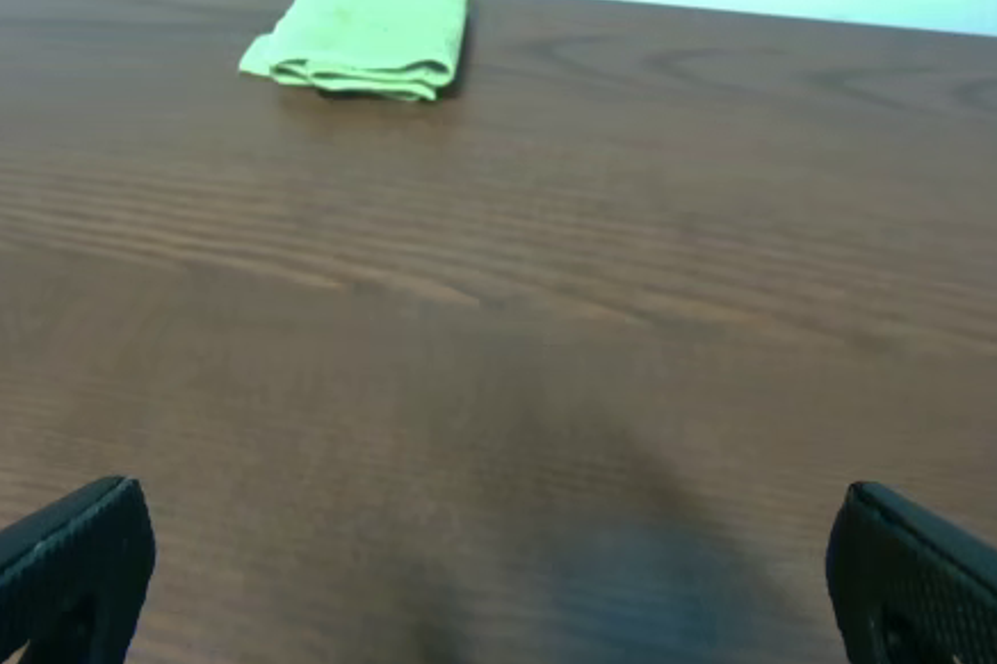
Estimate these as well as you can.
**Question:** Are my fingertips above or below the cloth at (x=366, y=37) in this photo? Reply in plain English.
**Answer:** The fingertips appear below the cloth at (x=366, y=37) in the photo.

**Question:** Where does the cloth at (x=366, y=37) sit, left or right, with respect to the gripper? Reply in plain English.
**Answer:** Left.

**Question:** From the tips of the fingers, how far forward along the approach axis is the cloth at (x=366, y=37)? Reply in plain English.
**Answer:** The cloth at (x=366, y=37): 39.8 centimeters.

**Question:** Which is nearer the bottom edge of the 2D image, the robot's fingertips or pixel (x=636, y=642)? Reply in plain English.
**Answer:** Pixel (x=636, y=642) is closer to the bottom edge than the robot's fingertips.

